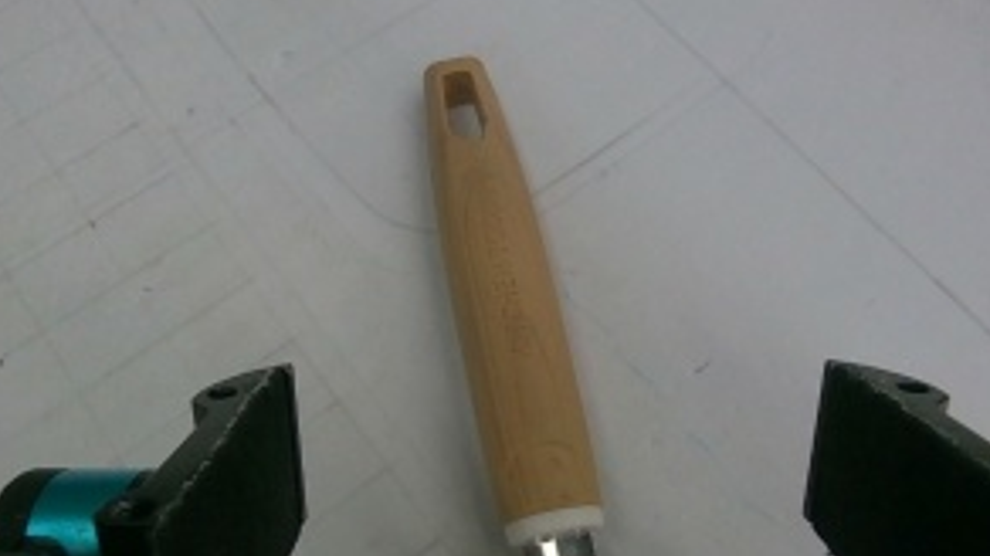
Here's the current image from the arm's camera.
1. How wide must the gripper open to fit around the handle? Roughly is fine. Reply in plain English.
Something like 23 millimetres.
